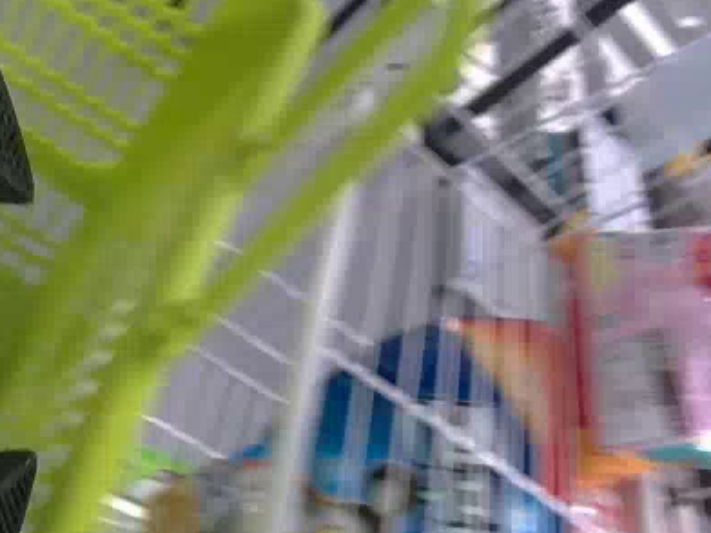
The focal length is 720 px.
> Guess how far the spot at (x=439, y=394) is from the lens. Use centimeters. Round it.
about 40 cm
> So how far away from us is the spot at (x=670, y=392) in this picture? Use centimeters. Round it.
about 35 cm
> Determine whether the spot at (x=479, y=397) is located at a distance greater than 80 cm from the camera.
no
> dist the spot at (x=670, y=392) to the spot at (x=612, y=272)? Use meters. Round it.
about 0.08 m
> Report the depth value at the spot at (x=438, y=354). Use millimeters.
about 418 mm
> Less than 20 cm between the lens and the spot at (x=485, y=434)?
no
